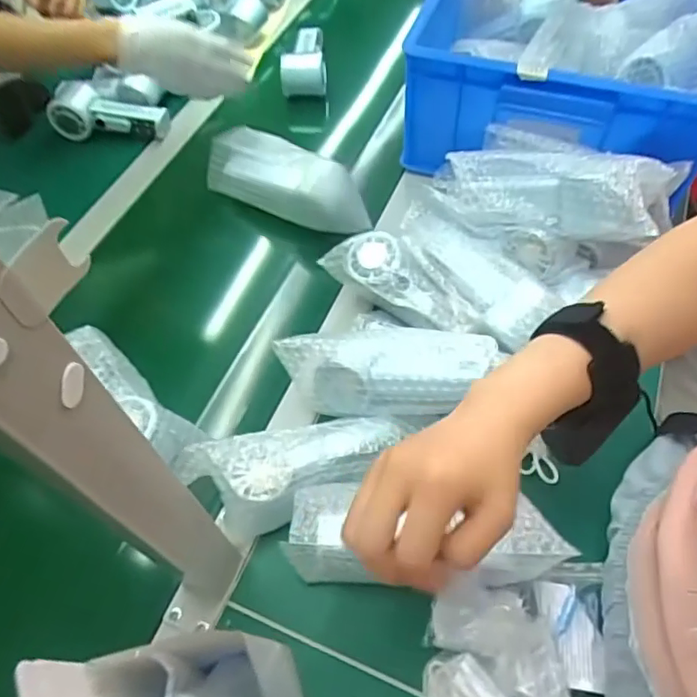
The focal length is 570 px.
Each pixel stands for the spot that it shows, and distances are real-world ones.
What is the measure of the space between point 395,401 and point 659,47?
19.82 inches

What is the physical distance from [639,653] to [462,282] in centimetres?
32.7

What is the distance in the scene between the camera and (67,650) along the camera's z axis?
2.071ft

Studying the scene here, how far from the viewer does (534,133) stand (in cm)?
60.0

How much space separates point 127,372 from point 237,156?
292 millimetres

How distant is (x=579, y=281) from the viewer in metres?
0.55

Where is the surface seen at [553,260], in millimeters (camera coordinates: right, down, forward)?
(197, -84, 548)

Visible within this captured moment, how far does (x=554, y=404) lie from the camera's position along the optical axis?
32.0 centimetres

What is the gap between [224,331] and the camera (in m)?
0.90

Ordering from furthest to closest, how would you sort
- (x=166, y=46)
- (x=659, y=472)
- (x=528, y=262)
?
1. (x=166, y=46)
2. (x=528, y=262)
3. (x=659, y=472)

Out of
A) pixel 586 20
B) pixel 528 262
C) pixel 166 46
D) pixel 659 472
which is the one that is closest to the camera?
pixel 659 472

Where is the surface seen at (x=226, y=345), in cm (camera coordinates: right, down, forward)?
(-19.6, -0.4, 91.7)

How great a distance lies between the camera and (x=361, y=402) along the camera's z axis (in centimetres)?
49.8

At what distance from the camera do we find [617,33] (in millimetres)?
684

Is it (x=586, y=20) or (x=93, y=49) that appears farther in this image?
(x=586, y=20)

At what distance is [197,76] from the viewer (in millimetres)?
673

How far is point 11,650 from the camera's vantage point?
60.3cm

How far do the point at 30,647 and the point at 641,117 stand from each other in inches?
33.54

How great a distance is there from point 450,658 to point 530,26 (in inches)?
28.55

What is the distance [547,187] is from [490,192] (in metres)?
0.05

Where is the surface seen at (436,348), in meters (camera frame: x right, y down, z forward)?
(0.072, 0.000, 0.466)

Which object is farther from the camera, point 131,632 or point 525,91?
point 131,632

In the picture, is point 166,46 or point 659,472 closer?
point 659,472
